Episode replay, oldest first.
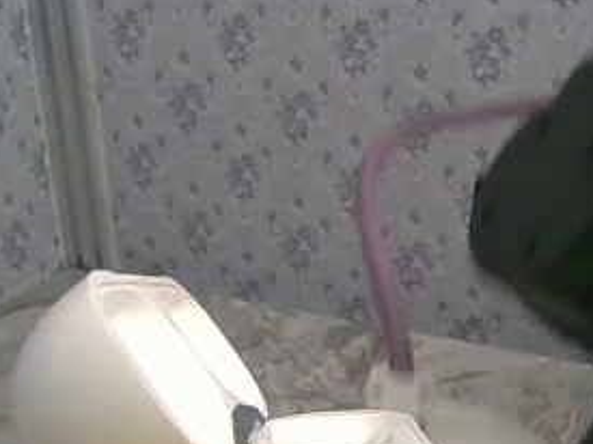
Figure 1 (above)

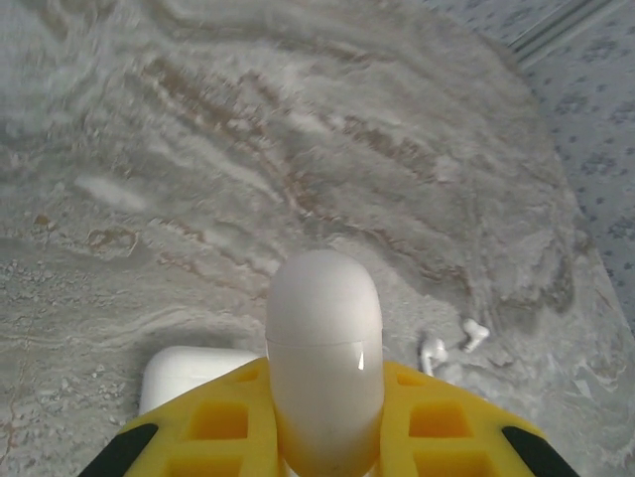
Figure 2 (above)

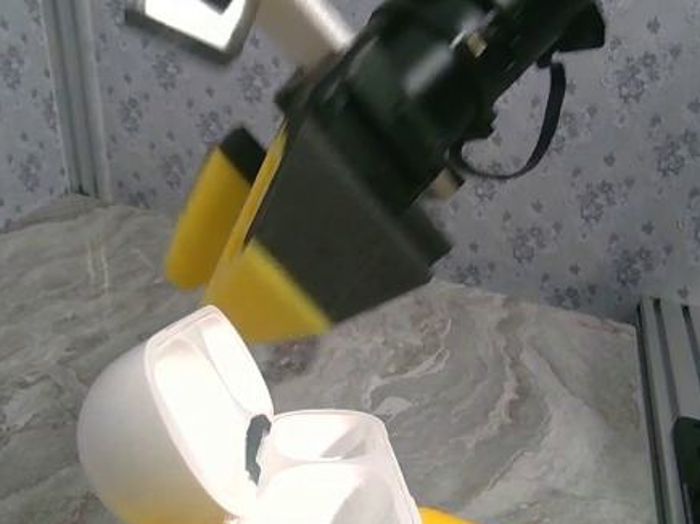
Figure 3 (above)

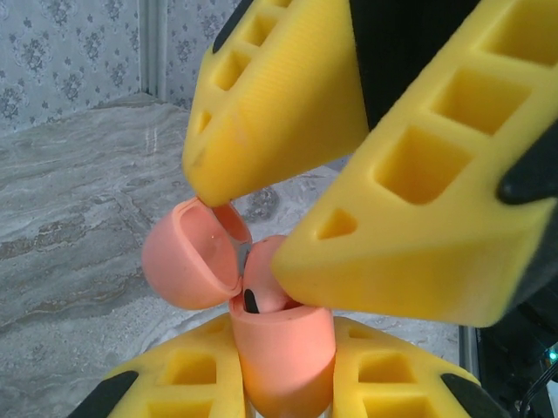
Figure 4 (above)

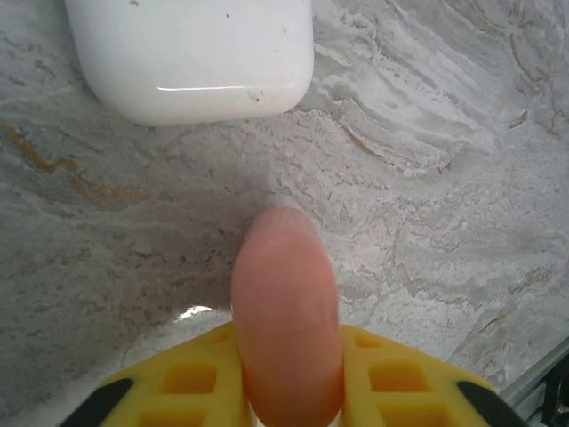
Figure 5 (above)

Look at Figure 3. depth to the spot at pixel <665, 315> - 67.4 cm
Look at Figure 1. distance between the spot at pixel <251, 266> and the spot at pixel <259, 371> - 15.1 cm
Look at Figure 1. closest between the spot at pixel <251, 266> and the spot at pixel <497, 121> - The spot at pixel <497, 121>
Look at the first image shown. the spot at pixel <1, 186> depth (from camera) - 81.1 cm
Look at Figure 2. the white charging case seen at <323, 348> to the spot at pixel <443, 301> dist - 29.6 cm
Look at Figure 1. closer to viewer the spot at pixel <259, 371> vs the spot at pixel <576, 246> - The spot at pixel <576, 246>
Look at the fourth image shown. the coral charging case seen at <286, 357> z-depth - 6.2 cm
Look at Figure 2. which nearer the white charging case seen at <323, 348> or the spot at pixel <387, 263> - The white charging case seen at <323, 348>
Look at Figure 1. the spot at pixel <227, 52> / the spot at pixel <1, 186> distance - 25.7 cm
